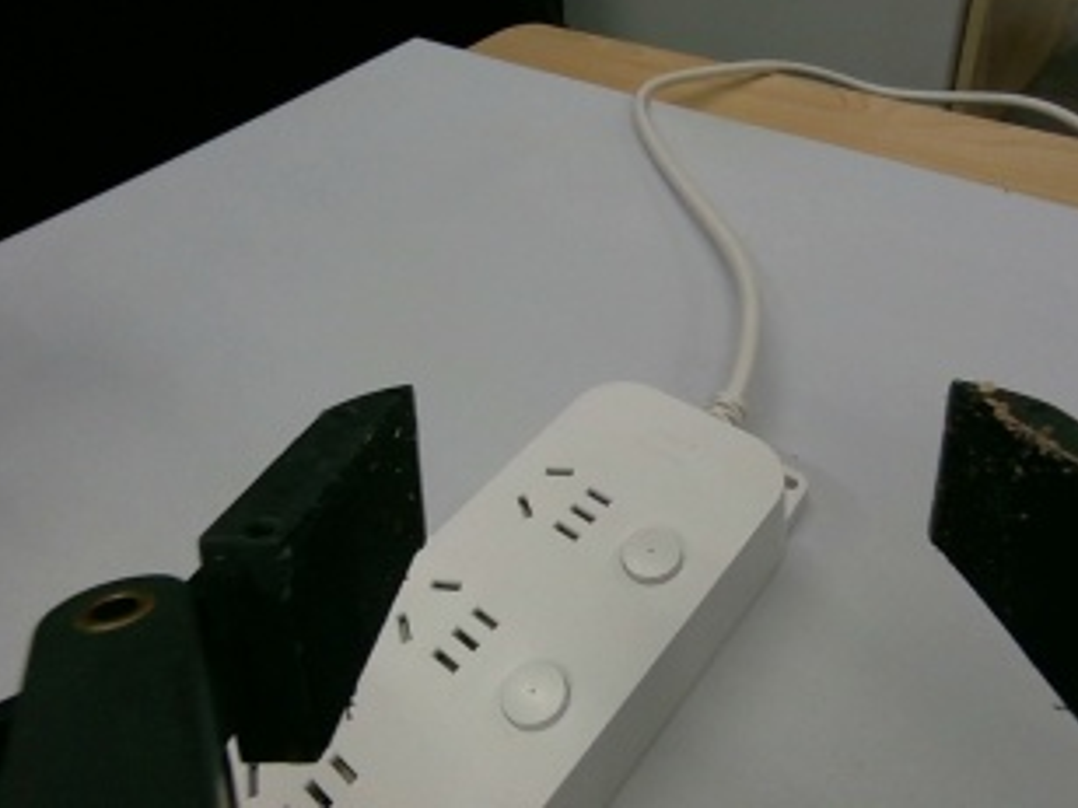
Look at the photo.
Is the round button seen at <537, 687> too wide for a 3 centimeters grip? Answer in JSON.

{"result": false}

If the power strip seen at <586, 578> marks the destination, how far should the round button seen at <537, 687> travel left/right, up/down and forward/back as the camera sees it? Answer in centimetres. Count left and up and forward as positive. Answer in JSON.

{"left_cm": -1.0, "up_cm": 1.9, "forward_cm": 2.0}

